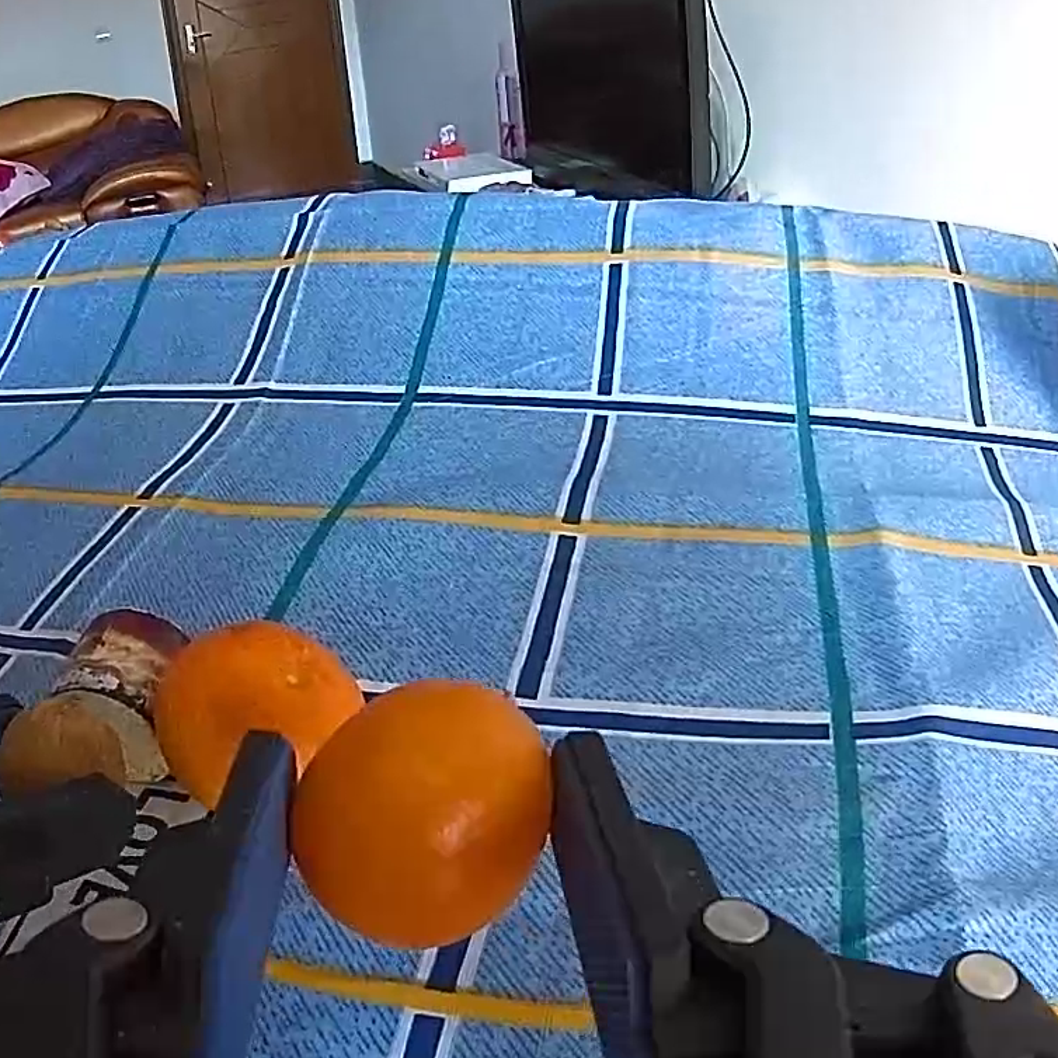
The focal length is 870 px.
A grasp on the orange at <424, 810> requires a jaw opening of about 0.04 m.
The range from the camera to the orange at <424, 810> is 0.10 m.
